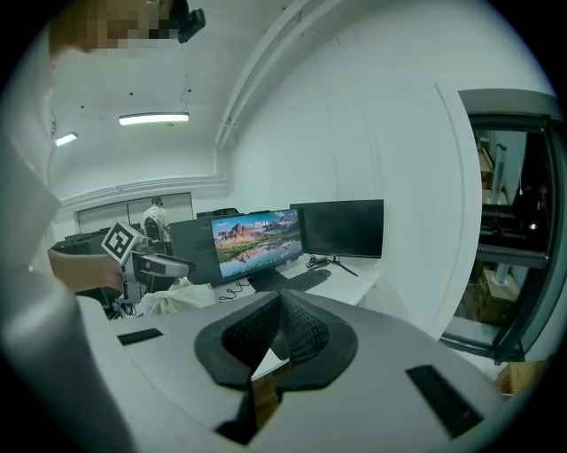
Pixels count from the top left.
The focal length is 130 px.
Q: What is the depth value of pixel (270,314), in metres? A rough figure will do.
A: Roughly 0.09 m
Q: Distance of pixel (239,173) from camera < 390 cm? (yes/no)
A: Yes
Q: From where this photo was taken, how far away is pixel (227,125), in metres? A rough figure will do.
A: Roughly 2.02 m
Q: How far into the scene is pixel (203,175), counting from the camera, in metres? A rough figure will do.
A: Roughly 2.76 m
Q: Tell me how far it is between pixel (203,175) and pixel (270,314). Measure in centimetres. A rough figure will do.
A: Roughly 344 cm
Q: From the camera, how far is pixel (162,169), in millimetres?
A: Roughly 2217 mm
